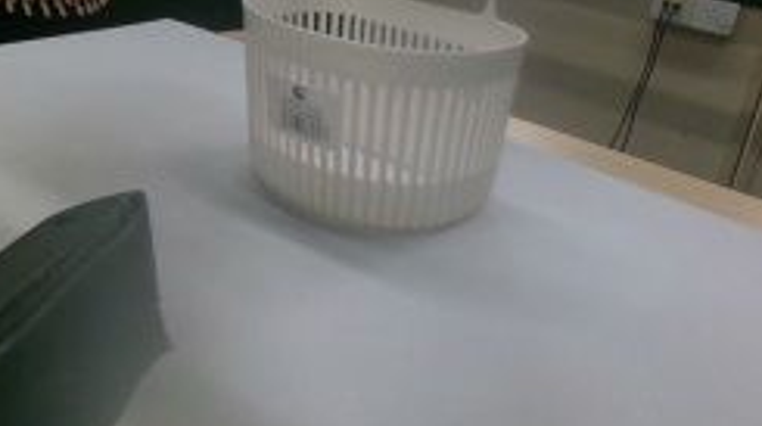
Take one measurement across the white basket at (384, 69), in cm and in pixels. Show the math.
Actual size ≈ 14.2 cm
Edges: (247, 76), (517, 64)
Apparent size = √((517 - 247)² + (76 - 64)²) = 270 px
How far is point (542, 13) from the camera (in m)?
1.591
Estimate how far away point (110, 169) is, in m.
0.387
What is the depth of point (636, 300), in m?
0.327
